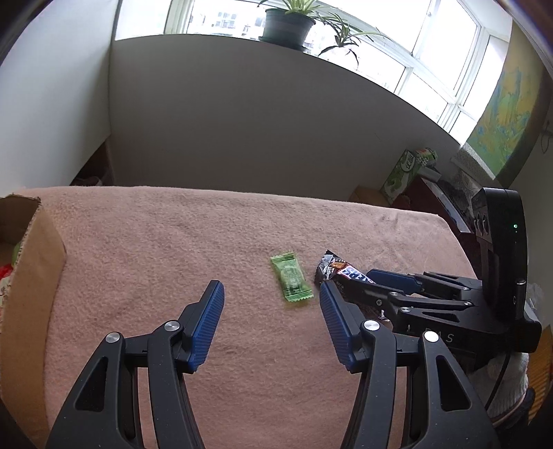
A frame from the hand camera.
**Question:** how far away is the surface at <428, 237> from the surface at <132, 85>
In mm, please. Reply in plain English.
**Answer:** The segment joining the surface at <132, 85> and the surface at <428, 237> has a length of 807 millimetres.

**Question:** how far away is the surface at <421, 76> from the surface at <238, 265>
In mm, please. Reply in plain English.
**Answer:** The segment joining the surface at <238, 265> and the surface at <421, 76> has a length of 1972 millimetres.

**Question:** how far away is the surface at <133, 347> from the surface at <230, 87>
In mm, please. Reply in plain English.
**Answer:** The segment joining the surface at <230, 87> and the surface at <133, 347> has a length of 621 millimetres.

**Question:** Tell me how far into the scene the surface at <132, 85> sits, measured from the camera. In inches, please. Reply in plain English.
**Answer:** The distance from the camera to the surface at <132, 85> is 16 inches.

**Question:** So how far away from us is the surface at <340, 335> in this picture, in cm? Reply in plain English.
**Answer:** The surface at <340, 335> sits 8 centimetres from the camera.

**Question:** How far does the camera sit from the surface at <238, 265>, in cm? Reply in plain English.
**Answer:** Seen from the camera, the surface at <238, 265> lies at a depth of 18 centimetres.

